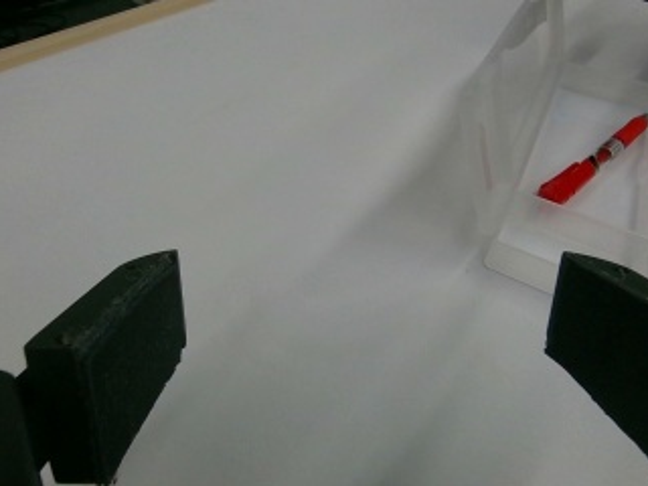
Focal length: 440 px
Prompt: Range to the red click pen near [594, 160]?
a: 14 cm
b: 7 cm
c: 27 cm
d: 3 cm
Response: c

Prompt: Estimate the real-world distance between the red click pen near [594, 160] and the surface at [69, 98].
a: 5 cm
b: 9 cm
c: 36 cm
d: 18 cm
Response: c

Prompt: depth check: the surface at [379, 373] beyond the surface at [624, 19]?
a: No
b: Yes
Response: a

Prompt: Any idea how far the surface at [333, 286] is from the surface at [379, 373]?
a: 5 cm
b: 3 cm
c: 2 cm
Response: a

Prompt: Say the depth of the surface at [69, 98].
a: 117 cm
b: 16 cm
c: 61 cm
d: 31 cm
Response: d

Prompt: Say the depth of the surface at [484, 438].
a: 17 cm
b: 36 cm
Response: a

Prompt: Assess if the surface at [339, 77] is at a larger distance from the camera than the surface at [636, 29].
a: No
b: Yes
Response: a

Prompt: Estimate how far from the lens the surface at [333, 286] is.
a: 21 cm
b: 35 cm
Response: a

